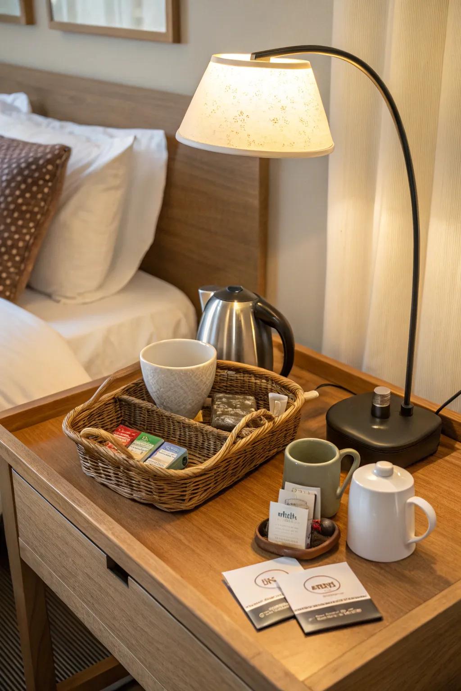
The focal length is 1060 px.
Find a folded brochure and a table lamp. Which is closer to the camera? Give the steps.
Folded brochure: at (327, 597), depth ~ 115.9 cm
Table lamp: at (300, 128), depth ~ 129.5 cm
Compare the depths: 115.9 < 129.5
Closer: folded brochure
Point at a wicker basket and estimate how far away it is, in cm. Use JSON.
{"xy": [187, 433], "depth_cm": 141.3}
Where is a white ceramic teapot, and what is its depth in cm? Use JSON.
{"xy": [384, 513], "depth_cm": 119.3}
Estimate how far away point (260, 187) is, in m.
1.843
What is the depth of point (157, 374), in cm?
141.1
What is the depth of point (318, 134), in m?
1.317
